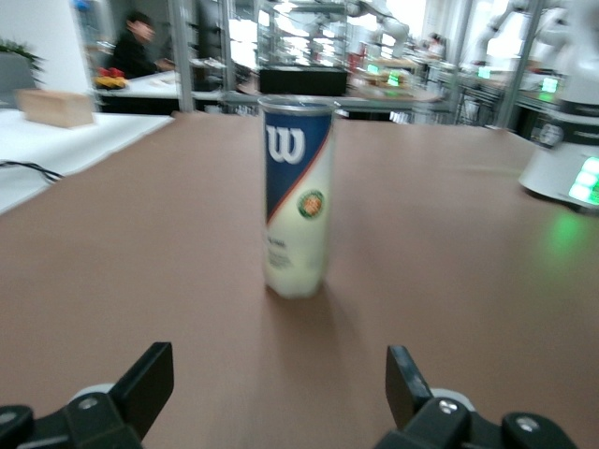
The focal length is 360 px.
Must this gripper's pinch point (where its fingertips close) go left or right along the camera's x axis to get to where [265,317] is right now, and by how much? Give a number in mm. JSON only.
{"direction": "left", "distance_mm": 29}

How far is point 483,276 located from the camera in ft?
1.52

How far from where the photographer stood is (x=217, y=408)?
28.7 cm

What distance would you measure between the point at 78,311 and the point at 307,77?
166.8cm

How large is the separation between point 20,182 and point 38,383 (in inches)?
22.60

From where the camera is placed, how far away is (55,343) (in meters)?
0.34

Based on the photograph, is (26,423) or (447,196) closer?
(26,423)

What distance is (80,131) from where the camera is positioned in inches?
44.26

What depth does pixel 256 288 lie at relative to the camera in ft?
1.40

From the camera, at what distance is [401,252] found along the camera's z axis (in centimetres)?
51.2

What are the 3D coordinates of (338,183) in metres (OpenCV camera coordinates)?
(0.074, -0.092, 0.749)

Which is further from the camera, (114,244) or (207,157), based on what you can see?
(207,157)

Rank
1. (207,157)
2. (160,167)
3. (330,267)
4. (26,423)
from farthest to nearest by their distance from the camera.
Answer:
(207,157) → (160,167) → (330,267) → (26,423)

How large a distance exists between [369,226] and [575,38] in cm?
46.8

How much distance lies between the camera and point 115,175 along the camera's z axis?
755 mm

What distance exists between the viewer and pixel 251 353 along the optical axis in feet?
1.11

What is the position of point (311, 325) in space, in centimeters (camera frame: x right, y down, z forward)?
(0.9, 10.0, 37.5)

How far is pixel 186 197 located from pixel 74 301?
0.987ft

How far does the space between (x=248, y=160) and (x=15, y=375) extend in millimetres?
642

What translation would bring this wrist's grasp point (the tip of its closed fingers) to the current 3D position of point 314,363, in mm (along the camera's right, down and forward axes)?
(22, 61, 166)

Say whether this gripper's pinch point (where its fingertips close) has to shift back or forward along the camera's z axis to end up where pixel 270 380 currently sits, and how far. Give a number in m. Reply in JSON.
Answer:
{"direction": "forward", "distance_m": 0.148}

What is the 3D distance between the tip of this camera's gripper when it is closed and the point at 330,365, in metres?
0.18

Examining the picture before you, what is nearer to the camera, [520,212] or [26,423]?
[26,423]

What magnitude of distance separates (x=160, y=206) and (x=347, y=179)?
37.9 centimetres

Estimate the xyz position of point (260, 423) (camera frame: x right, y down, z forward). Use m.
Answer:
(-0.032, 0.150, 0.277)

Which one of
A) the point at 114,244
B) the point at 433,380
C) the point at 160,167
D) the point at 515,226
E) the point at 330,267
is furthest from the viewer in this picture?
the point at 160,167

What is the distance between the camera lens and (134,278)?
437mm
